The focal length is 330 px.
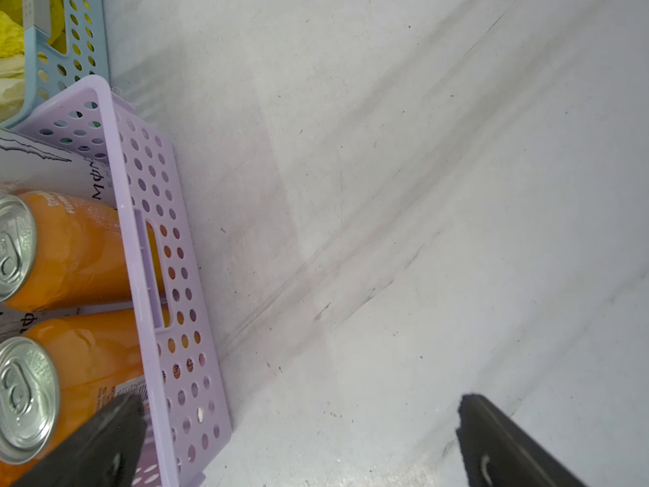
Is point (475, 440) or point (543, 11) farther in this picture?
point (543, 11)

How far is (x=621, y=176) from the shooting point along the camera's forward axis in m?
0.204

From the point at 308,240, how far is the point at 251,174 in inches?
2.74

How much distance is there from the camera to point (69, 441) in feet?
0.237

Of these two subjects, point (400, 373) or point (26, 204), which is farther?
point (400, 373)

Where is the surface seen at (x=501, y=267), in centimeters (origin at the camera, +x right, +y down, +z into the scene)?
(11.0, 1.3, 21.5)

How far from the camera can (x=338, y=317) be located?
235mm

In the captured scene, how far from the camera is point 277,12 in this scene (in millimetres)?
264

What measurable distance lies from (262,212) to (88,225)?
0.115 metres

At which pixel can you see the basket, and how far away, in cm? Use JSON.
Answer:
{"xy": [170, 287], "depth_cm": 21.4}

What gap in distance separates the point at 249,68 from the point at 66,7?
0.168 metres

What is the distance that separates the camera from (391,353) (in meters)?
0.225

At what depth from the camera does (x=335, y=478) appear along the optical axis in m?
0.227

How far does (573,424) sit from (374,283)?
0.131m

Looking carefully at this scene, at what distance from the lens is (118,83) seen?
29.8 centimetres

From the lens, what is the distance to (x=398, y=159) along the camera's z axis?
0.765 ft

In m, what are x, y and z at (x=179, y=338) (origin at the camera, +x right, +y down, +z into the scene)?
(-0.094, 0.057, 0.209)
